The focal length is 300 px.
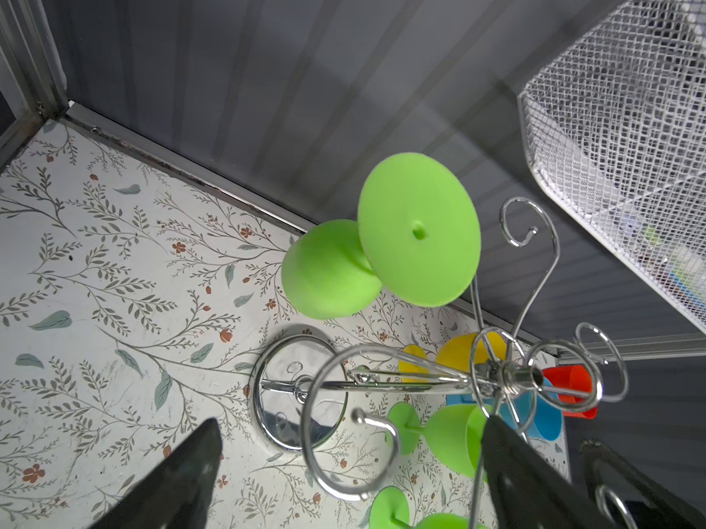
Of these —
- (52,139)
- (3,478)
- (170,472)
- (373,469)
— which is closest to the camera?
(170,472)

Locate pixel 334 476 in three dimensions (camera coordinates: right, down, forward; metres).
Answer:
(-0.027, 0.281, 0.420)

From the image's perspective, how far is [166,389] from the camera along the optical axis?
13.73 inches

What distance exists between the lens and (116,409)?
1.052 ft

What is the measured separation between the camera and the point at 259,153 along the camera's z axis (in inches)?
16.90

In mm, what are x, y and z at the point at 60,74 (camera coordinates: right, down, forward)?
(-365, -222, 367)

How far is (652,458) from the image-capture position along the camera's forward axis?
0.652 meters

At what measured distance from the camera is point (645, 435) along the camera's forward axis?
0.675 metres

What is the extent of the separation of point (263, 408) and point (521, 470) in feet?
1.222

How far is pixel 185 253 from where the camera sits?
1.320 feet

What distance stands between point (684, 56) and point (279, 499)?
0.553 m

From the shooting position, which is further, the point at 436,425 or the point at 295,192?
the point at 295,192

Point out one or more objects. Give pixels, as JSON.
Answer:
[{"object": "wine glass rack", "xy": [509, 375]}]

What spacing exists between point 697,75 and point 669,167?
0.229ft

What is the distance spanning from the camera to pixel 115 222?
371 millimetres

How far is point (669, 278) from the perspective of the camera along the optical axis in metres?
0.294

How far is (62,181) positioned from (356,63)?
369mm

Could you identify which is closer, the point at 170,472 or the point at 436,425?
the point at 170,472
